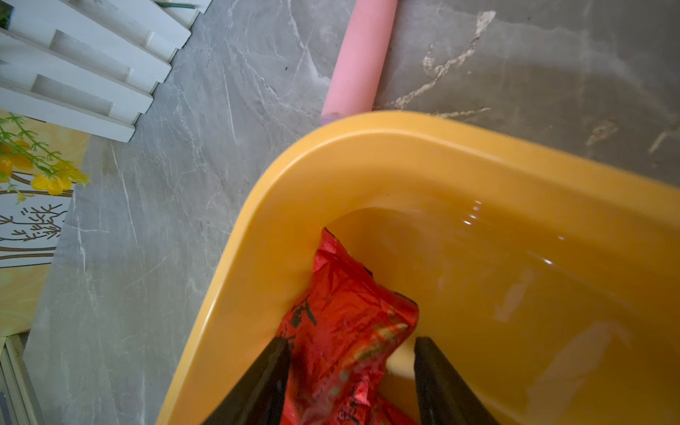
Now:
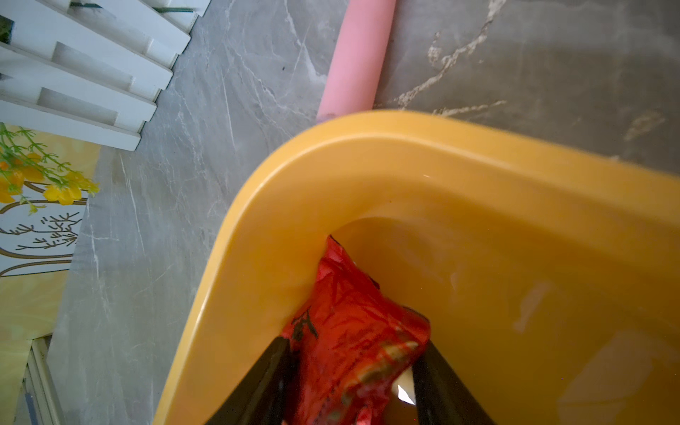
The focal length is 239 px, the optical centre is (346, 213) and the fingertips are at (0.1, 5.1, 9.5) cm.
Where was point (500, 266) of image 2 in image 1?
[484, 254]
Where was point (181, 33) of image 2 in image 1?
[182, 28]
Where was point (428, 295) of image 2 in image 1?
[417, 282]
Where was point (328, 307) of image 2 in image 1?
[325, 295]
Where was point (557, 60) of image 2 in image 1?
[534, 74]
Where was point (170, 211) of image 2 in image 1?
[166, 203]
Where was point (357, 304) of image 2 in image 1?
[352, 291]
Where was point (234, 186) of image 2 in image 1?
[235, 179]
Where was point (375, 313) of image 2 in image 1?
[369, 299]
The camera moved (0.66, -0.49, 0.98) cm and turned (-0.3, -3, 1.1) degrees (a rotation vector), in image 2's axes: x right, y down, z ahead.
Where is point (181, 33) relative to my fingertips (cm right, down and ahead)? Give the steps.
Match in image 1: (182, 28)
Lens distortion: small
Without the rotation = (182, 28) rotated by (0.3, 3, -1.1) degrees = (196, 35)
Parallax in x = 196 - 181 = 15 px
Pixels from centre = 196 - 346 = -150 px
Depth = (focal length · move right - pixels from centre · move ahead) / parallax = (239 · 0.66 - (-150) · 0.98) / 15 = (157.74 - (-147)) / 15 = 304.74 / 15 = 20.3 cm
Right of the camera ≈ -14.1 cm
Down from the camera ≈ -14.4 cm
Offset = (right, down, depth) - fingertips = (-14.1, -14.4, 20.3) - (0.1, 5.1, 9.5) = (-14.2, -19.5, 10.8) cm
If I closed now, would that point be between the fingertips? no
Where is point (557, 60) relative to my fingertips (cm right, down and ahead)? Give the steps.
Match in image 1: (534, 74)
Lens distortion: small
Without the rotation = (534, 74) rotated by (0.3, 3, -1.1) degrees = (553, 62)
Parallax in x = 553 - 557 = -4 px, too small to triangulate
Depth ≈ 9.1 cm
Right of the camera ≈ 8.0 cm
Down from the camera ≈ -5.5 cm
Offset = (right, down, depth) - fingertips = (8.0, -5.5, 9.1) - (0.1, 5.1, 9.5) = (7.9, -10.6, -0.4) cm
If I closed now, would that point be between the fingertips? no
